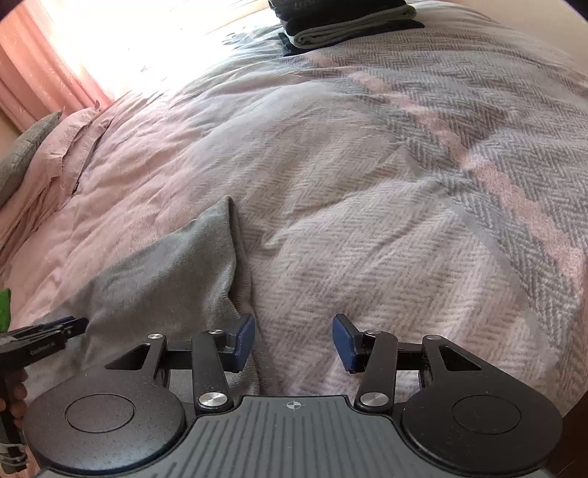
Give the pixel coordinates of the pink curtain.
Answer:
[44,70]

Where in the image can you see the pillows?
(55, 157)

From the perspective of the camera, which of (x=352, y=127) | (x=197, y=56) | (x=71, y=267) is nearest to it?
(x=352, y=127)

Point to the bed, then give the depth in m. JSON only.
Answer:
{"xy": [404, 191], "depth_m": 0.194}

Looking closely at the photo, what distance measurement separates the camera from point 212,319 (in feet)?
0.587

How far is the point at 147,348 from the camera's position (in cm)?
7.8

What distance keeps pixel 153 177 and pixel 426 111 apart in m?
0.398

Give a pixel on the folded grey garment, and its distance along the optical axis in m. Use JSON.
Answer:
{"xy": [165, 272], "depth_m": 0.216}

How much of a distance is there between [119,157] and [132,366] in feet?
1.934

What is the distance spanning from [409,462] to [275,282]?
16.3 cm

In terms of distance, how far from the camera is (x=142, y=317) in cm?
21.3

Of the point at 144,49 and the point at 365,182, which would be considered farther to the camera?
the point at 144,49

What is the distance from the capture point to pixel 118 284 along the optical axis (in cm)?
24.8

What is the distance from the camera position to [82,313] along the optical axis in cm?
25.8

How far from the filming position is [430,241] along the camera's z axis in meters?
0.160

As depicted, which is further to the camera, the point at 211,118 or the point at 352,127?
the point at 211,118

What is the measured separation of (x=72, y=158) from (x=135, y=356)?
2.890ft

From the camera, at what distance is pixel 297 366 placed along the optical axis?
15.1cm

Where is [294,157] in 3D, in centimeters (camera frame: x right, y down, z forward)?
(0.3, -9.0, 25.3)

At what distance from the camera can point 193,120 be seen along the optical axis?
437mm

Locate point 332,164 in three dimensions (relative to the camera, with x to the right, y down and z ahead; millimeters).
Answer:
(37, -77, 234)
